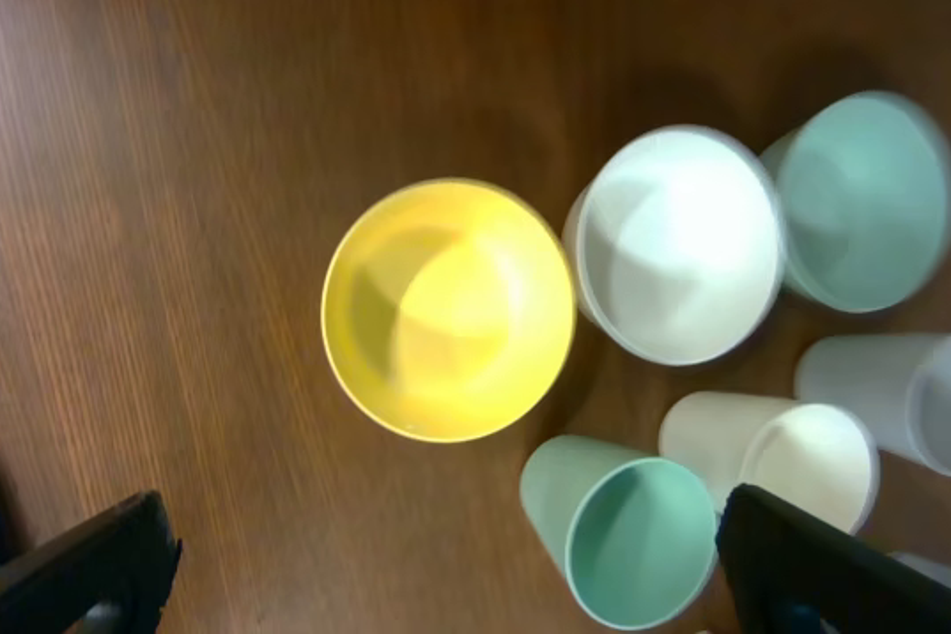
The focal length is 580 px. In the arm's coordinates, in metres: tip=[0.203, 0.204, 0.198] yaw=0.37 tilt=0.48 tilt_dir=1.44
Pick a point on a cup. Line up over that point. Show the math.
Cup: pixel (615, 502)
Where the gripper would land: (357, 368)
Error right in the image ≈ 0.140 m
Error up in the image ≈ -0.077 m
Image right, in the arm's axes = (cos(yaw), sin(yaw)) = (cos(0.37), sin(0.37)) = (0.932, 0.362)
Image up, in the arm's axes = (-sin(yaw), cos(yaw)) = (-0.362, 0.932)
Move = error right × image right + error up × image up = 0.140 × (0.932, 0.362) + (-0.077) × (-0.362, 0.932) = (0.158, -0.021) m
Goal = tip + move = (0.203, 0.204) + (0.158, -0.021) = (0.361, 0.183) m
Length of the move = √(0.158² + (-0.021)²) = 0.159 m
Lined up already (within 0.02 m)? 0.159 ≥ 0.02, so no
